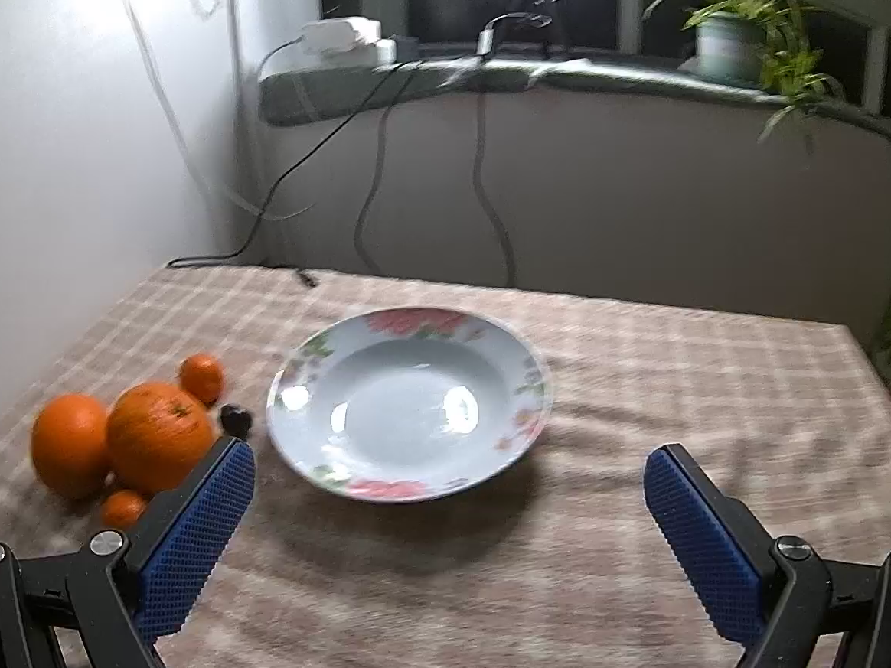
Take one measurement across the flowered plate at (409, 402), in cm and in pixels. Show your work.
Physical span ~ 18.7 cm
Edges: (266, 420), (550, 389)
Span in pixels = sqrt((550 - 266)**2 + (420 - 389)**2) = 286 px
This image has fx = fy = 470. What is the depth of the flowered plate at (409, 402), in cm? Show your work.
Distance = focal length * physical span / span in pixels = 470 * 18.7 / 286 = 30.7 cm
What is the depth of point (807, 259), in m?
0.593
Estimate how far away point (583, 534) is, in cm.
24.6
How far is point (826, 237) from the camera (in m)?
0.563
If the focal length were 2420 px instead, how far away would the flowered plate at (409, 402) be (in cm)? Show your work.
Distance = focal length * physical span / span in pixels = 2420 * 18.7 / 286 = 158.2 cm
